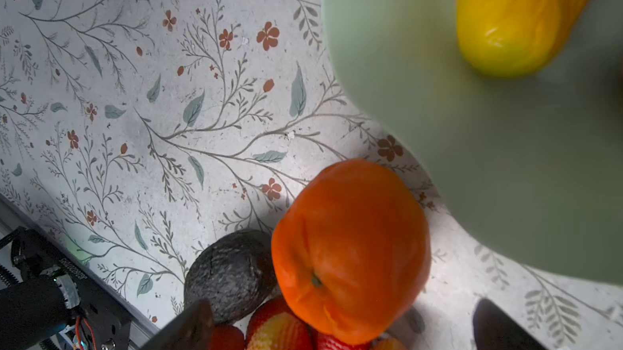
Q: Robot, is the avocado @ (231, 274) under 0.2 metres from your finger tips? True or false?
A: True
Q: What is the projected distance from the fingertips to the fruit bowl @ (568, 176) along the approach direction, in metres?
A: Roughly 0.024 metres.
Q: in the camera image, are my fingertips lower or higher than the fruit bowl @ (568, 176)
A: In the camera image, the fingertips appear lower than the fruit bowl @ (568, 176).
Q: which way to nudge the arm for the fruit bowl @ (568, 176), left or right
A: The answer is right.
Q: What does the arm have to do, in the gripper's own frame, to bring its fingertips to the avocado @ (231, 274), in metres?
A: The fingertips will meet the avocado @ (231, 274) after a gripper-frame move of 0.061 metres to the left, 0.033 metres down and 0.047 metres forward.
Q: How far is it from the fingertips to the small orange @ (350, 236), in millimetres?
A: About 25 millimetres from the small orange @ (350, 236).
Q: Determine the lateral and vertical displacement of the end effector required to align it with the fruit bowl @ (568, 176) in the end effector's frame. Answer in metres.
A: Go 0.085 metres to the right and 0.038 metres up.
